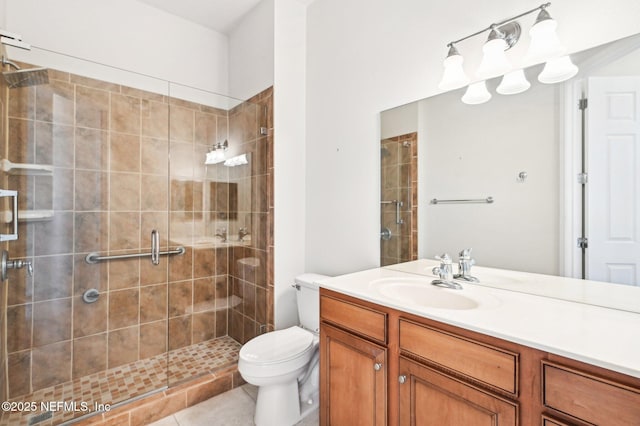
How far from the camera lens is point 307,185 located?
2324mm

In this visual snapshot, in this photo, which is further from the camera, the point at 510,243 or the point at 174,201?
the point at 174,201

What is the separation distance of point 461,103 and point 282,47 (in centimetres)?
144

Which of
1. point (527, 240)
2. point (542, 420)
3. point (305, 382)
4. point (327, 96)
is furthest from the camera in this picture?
point (327, 96)

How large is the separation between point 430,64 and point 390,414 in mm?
1601

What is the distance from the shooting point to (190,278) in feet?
7.69

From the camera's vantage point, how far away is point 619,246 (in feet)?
3.34

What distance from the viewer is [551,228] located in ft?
3.77

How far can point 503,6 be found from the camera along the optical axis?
1.25 m

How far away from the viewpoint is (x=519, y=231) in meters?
1.23

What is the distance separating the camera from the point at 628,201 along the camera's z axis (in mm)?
988

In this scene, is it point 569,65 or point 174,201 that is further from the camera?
point 174,201

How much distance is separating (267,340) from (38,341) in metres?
1.36

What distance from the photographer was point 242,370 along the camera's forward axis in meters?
1.52

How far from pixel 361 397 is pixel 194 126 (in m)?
2.14

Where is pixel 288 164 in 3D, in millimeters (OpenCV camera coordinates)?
(-244, -376, 2266)

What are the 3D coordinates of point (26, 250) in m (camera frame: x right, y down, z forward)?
(-1.68, 0.21, 1.67)

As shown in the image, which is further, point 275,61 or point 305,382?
point 275,61

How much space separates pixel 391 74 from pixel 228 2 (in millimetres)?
1515

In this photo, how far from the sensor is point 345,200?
2.01 m

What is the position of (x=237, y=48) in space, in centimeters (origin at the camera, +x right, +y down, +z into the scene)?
(-73, -146, 260)

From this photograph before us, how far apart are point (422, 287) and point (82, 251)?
6.93ft

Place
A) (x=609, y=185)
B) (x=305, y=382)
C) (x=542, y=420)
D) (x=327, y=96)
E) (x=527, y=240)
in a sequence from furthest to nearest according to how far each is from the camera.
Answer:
(x=327, y=96) > (x=305, y=382) > (x=527, y=240) > (x=609, y=185) > (x=542, y=420)
